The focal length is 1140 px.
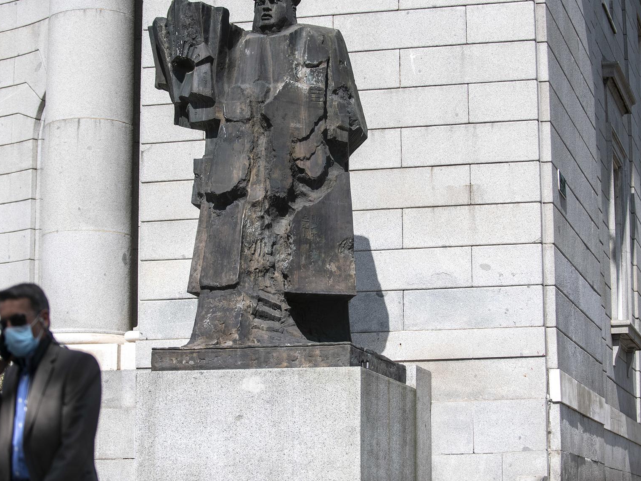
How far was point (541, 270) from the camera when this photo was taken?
1175cm

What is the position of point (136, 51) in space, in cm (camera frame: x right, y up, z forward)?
(-261, 269, 1609)

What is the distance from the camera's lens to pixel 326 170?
8.80 meters

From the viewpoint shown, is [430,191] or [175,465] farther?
[430,191]

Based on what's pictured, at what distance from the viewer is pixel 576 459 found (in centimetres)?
1222

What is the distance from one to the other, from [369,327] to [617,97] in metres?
8.80

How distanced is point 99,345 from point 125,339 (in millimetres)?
307

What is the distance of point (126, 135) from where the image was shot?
1411cm

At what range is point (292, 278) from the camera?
851 cm

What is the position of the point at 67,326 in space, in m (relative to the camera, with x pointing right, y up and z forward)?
(-2.93, -1.00, 13.11)

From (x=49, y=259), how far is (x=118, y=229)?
35.8 inches

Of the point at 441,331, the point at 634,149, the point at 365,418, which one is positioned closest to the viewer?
the point at 365,418

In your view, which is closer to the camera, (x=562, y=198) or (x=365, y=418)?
(x=365, y=418)

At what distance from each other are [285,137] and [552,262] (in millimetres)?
4265

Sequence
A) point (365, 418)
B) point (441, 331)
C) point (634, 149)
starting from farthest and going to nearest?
point (634, 149), point (441, 331), point (365, 418)

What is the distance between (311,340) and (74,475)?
420 centimetres

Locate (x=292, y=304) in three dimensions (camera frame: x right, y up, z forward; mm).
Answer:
(-212, -488, 8756)

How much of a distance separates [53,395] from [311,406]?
3.24m

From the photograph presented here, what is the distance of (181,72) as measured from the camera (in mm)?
8977

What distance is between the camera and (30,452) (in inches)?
185

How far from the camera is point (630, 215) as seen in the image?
20.7 m

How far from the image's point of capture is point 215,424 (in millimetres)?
7867

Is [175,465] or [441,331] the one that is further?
[441,331]
